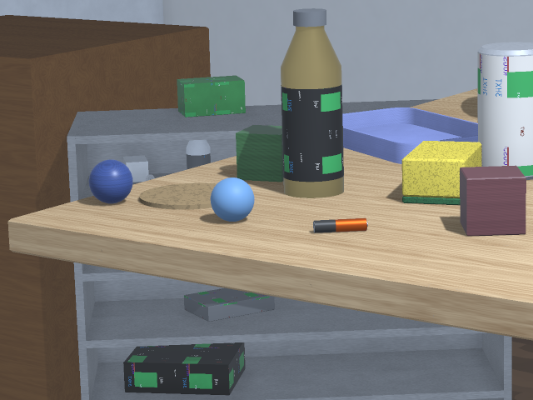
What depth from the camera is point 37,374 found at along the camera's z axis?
370.4cm

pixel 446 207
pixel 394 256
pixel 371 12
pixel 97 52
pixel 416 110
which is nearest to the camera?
pixel 394 256

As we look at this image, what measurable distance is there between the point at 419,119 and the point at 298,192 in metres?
0.359

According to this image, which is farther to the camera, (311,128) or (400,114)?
(400,114)

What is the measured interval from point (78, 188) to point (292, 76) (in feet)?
5.928

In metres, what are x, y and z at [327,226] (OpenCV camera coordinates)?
(0.051, 0.022, 1.457)

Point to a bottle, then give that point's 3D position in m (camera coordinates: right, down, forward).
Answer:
(311,111), at (0.041, -0.079, 1.577)

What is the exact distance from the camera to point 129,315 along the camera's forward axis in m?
3.548

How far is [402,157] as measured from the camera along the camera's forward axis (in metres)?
1.732

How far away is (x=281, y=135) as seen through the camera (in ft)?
5.451

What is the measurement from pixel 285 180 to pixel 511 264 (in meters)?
0.323

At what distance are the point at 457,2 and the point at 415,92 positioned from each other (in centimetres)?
28.1

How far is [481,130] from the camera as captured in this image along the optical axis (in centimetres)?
164.9

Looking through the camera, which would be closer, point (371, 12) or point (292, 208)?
point (292, 208)

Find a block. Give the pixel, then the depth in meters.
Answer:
(492,201), 1.428 meters

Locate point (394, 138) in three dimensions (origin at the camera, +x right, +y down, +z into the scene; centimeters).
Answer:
(13.4, -6.4, 185.2)

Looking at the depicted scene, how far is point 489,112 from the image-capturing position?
1.635 m

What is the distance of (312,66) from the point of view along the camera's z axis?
1.570 m

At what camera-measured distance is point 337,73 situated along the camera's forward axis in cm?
158.3
